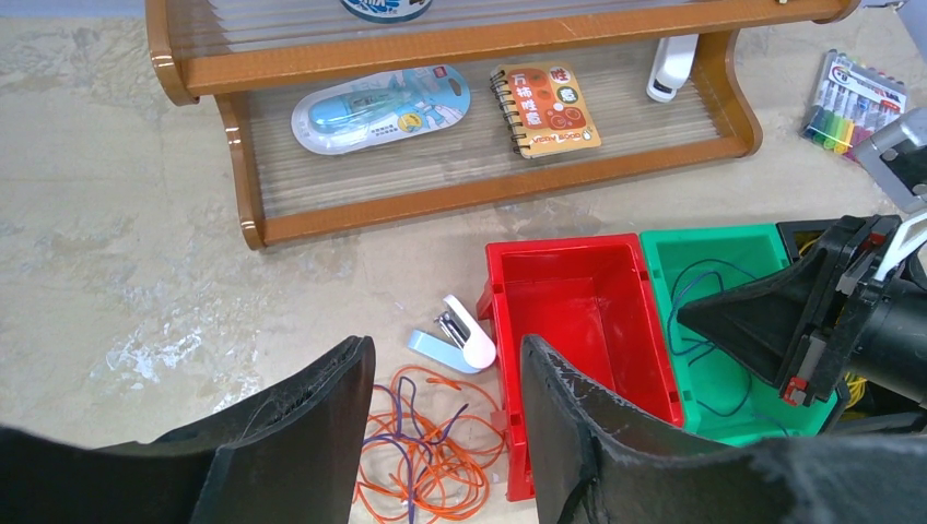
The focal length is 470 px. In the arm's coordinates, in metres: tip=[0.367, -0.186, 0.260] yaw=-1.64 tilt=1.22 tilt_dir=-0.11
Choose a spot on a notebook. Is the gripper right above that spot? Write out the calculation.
Notebook: pixel (536, 87)
Going straight down, the gripper lands at: (421, 412)
Gap right in the picture ≈ 0.096 m
Gap up in the picture ≈ 0.301 m
Picture right, in the arm's axes = (cos(yaw), sin(yaw)) = (cos(-1.64), sin(-1.64)) = (-0.069, -0.998)
Picture up, in the arm's axes = (-sin(yaw), cos(yaw)) = (0.998, -0.069)
Move = gap right × picture right + gap up × picture up = 0.096 × (-0.069, -0.998) + 0.301 × (0.998, -0.069) = (0.294, -0.117) m
New position = tip + move = (0.367, -0.186) + (0.294, -0.117) = (0.661, -0.303) m
Distance to move = √(0.294² + (-0.117)²) = 0.316 m
Lined up (within 0.02 m)? 0.316 ≥ 0.02, so no
